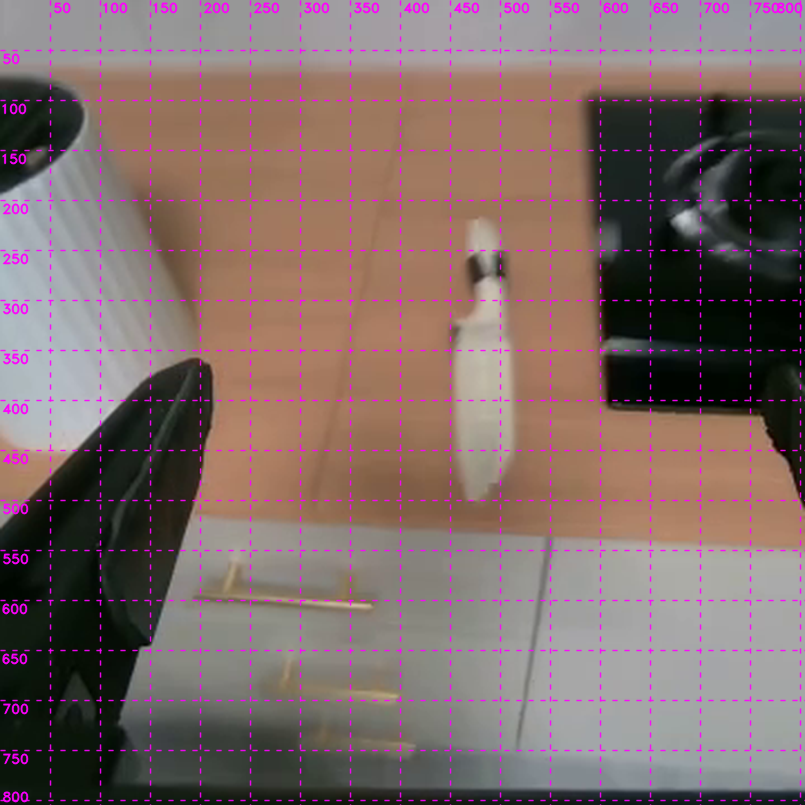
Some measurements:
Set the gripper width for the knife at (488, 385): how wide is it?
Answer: I'd estimate 4.2 cm.
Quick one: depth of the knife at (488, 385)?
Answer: 48.5 cm.
